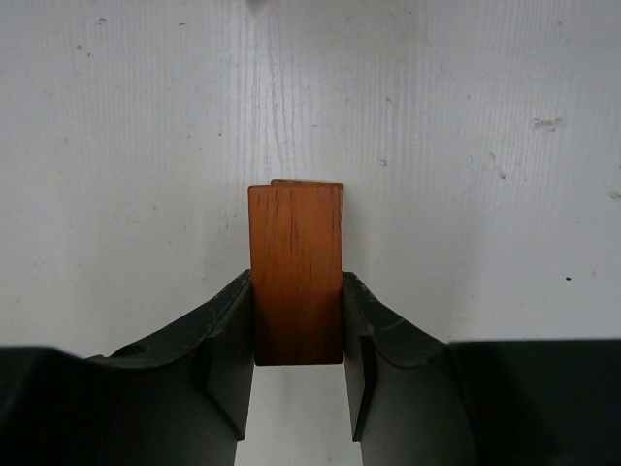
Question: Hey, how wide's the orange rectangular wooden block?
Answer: 2.9 centimeters

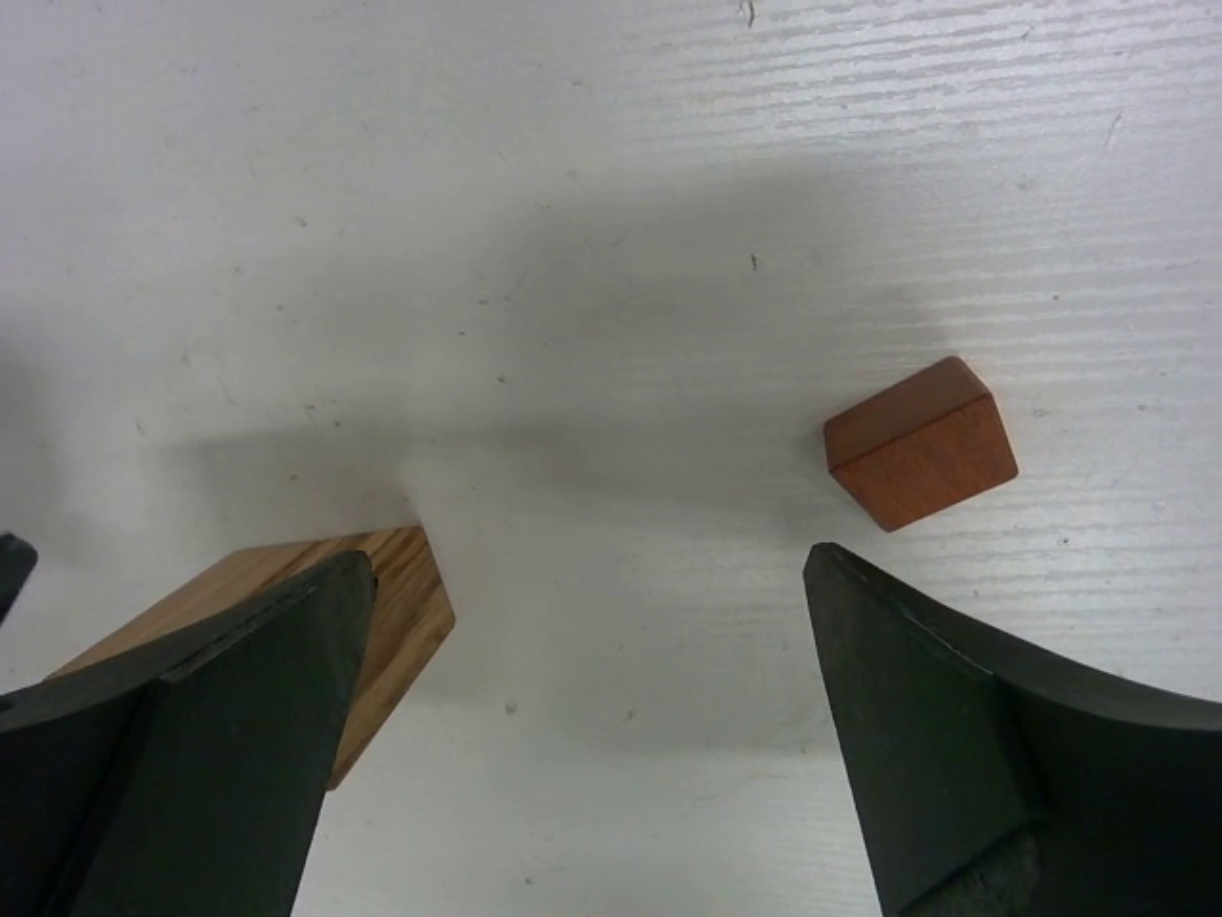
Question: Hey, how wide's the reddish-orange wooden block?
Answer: 2.9 centimeters

